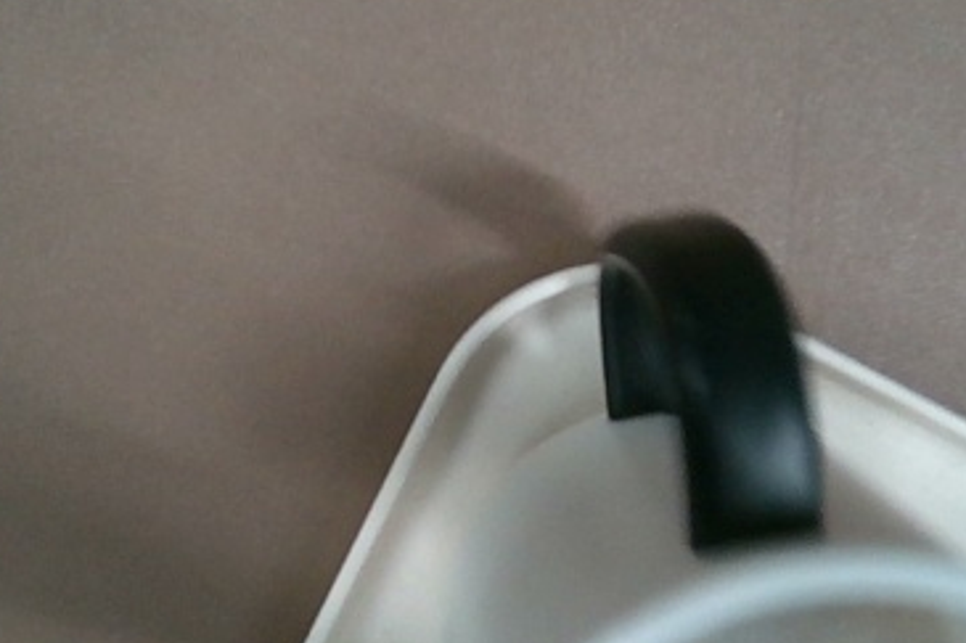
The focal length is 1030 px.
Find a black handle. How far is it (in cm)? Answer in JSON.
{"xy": [715, 371], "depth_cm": 10.9}
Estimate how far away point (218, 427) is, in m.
0.182
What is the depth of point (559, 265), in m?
0.181
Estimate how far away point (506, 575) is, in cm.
14.9
